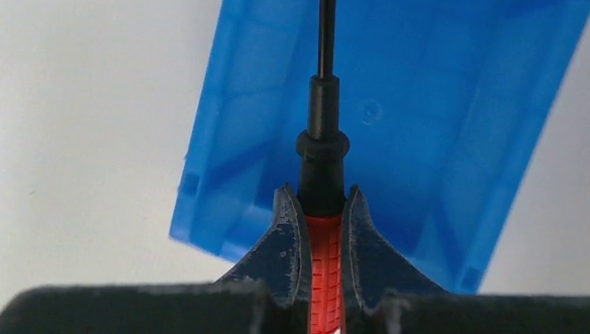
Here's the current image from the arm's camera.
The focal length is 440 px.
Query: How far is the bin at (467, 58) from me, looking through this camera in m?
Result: 0.272 m
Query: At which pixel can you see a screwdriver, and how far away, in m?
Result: (322, 133), 0.120 m
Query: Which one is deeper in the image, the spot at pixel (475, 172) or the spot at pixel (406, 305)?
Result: the spot at pixel (475, 172)
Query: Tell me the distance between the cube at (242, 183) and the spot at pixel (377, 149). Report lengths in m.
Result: no cube in view
